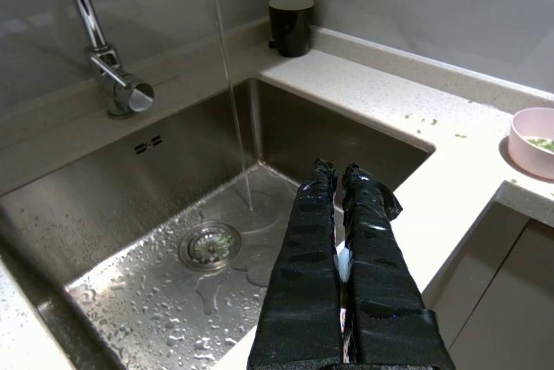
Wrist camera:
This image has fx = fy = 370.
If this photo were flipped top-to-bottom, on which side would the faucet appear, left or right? left
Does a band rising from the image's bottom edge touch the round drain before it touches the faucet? yes
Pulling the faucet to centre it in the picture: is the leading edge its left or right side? right
